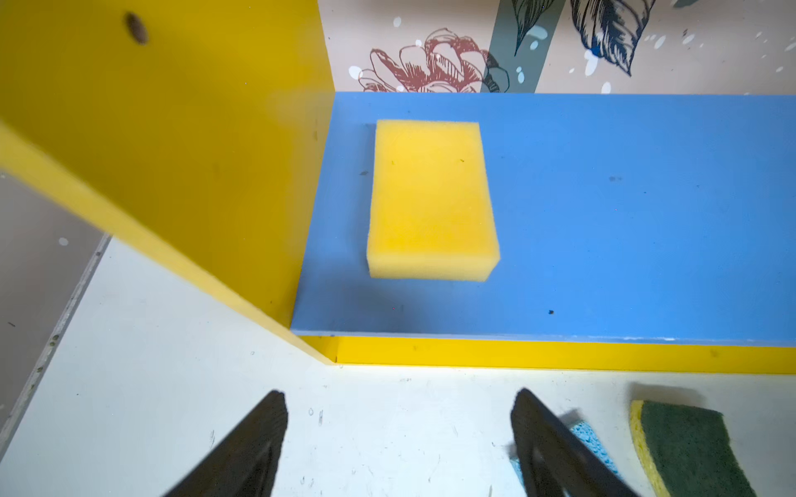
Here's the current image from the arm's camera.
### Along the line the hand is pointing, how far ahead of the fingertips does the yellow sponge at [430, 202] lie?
That'd be 0.094 meters.

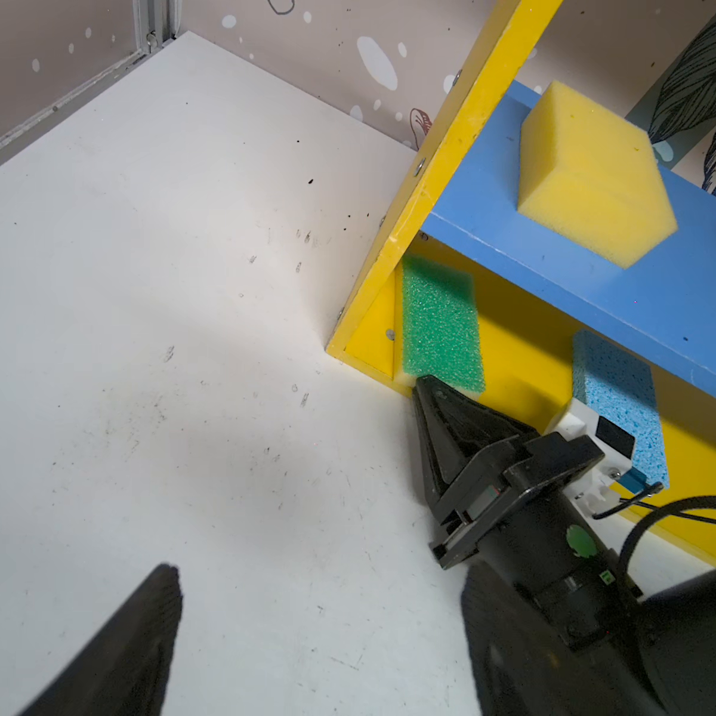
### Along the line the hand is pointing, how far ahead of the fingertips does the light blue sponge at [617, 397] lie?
That'd be 0.232 meters.

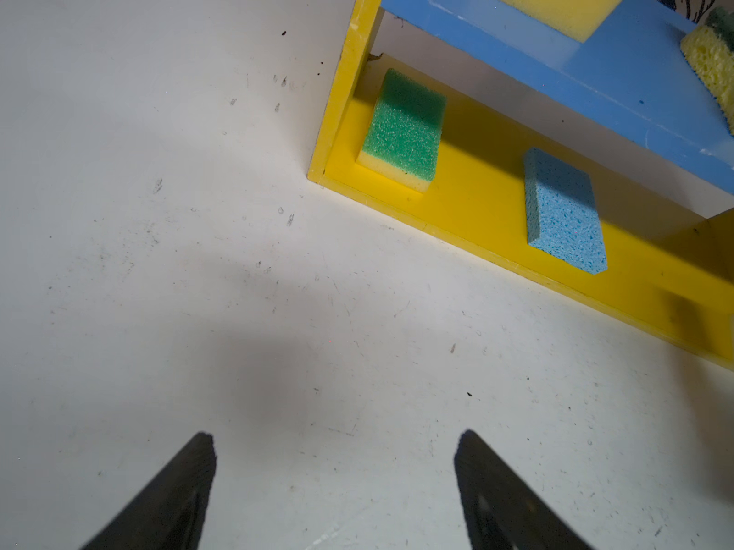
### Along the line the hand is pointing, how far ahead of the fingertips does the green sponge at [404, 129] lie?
That'd be 0.241 meters.

